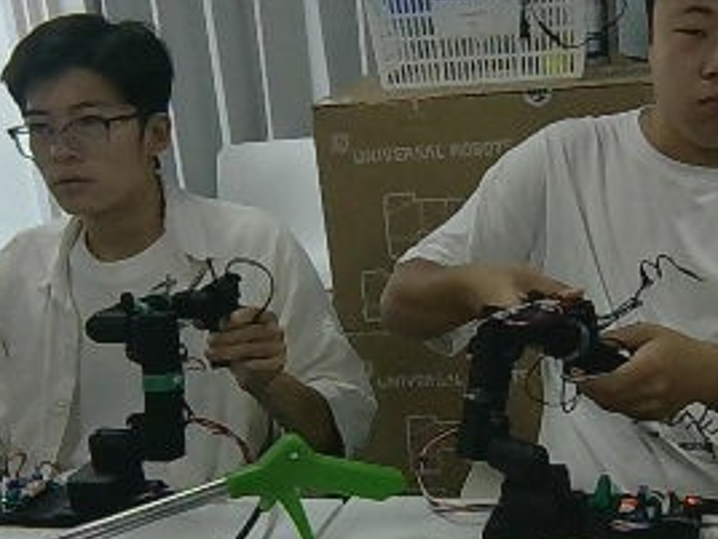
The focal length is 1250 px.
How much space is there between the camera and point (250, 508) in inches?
49.15

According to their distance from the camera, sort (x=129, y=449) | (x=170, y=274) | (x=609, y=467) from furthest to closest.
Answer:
(x=170, y=274) → (x=609, y=467) → (x=129, y=449)

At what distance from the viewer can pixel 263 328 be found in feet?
4.38

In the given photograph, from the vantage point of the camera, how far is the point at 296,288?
5.360ft

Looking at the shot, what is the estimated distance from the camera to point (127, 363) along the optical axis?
5.321 feet

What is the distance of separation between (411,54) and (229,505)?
5.149 ft

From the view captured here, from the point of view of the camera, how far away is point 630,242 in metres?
1.49

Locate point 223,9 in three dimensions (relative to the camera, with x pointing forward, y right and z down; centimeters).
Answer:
(351.4, -36.5, -70.9)

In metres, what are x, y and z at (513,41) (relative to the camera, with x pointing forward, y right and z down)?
(2.572, 0.317, -0.468)

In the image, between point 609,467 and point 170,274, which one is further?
point 170,274

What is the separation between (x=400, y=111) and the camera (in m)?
2.53

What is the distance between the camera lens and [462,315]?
1.53m

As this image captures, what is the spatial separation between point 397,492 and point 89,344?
646 millimetres

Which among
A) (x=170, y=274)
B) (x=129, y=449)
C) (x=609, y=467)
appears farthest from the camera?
(x=170, y=274)

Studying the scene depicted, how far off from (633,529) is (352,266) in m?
1.57

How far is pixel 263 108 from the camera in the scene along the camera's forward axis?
140.11 inches

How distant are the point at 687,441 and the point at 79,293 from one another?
2.622 ft

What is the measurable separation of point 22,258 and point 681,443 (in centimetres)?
91.0

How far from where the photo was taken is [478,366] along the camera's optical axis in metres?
1.21

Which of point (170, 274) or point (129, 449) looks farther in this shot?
point (170, 274)

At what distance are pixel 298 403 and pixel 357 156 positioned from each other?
1140 mm

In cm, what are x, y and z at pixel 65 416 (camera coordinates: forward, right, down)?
(168.6, -38.4, 19.6)
